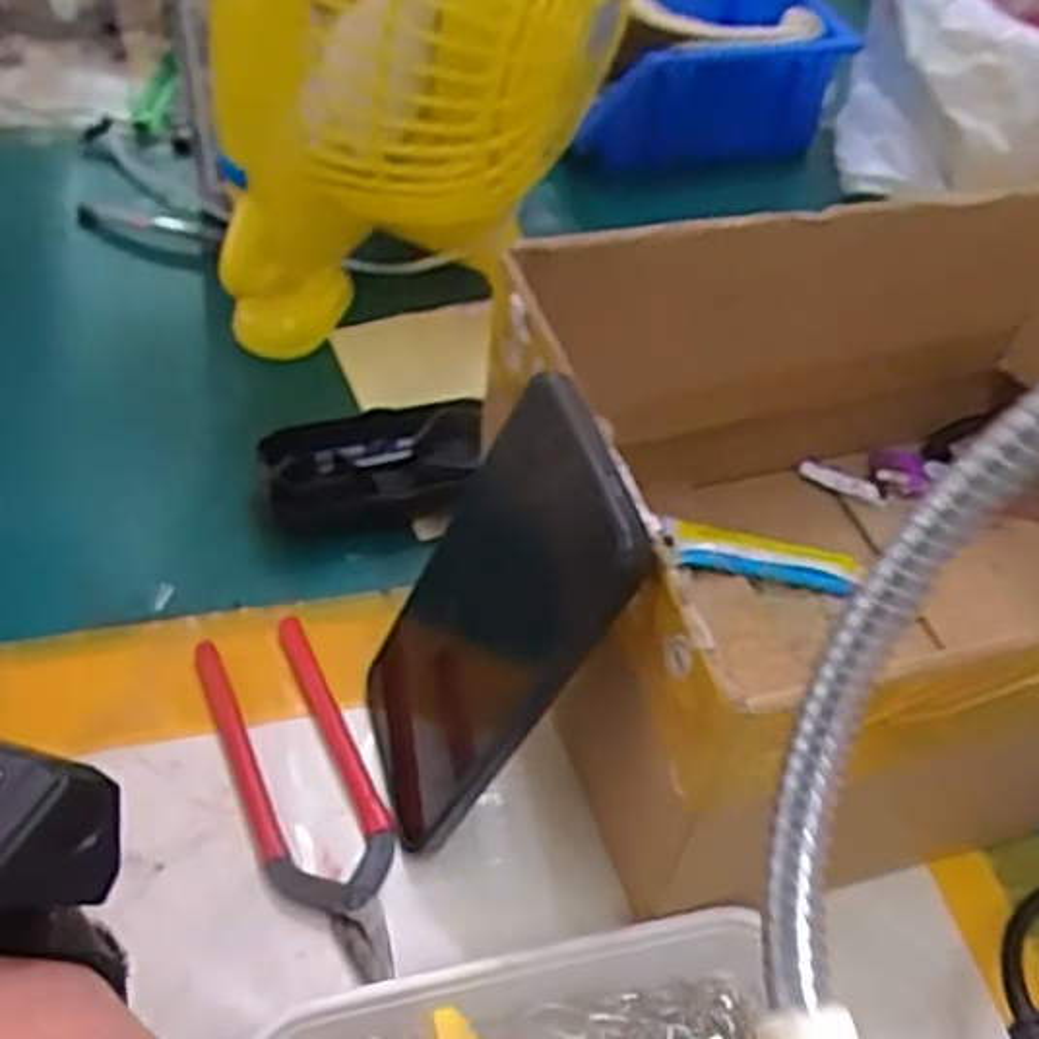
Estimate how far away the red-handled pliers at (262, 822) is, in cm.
39.2
